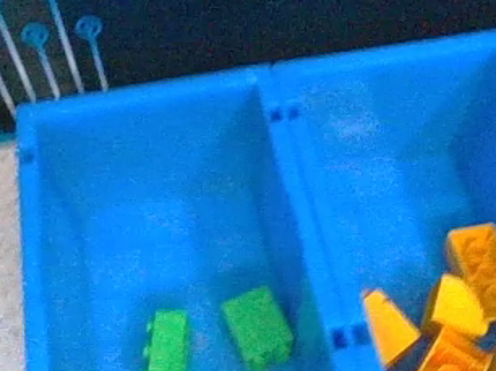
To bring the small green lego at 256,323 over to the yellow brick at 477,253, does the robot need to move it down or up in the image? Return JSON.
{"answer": "up"}

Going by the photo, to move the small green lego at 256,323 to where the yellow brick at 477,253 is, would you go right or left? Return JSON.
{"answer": "right"}

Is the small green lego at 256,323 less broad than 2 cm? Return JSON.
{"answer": false}

